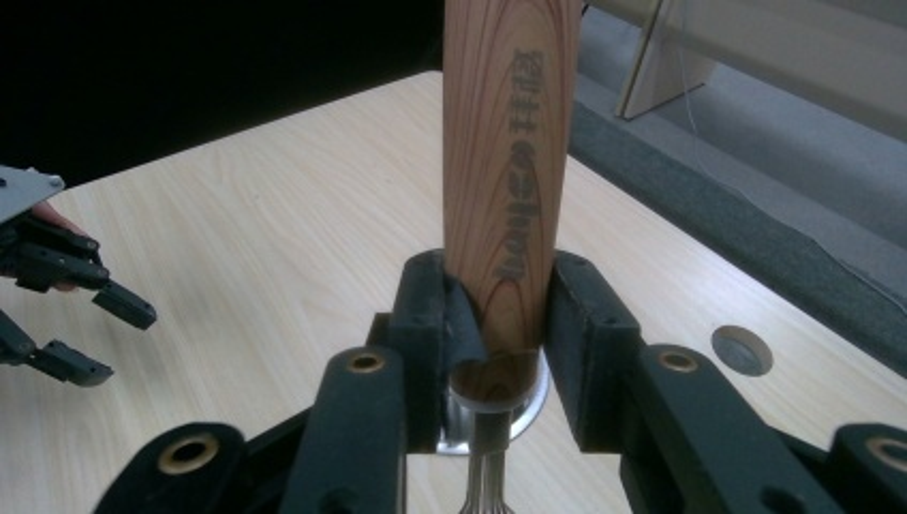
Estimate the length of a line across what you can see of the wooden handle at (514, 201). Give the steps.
Physical size ≈ 2.1 cm
Edge pixels: (444, 198), (559, 203)
Size in pixels = sqrt((559 - 444)^2 + (203 - 198)^2) = 115 px
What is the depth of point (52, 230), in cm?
30.9
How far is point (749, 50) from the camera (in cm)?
131.1
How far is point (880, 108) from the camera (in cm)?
114.7
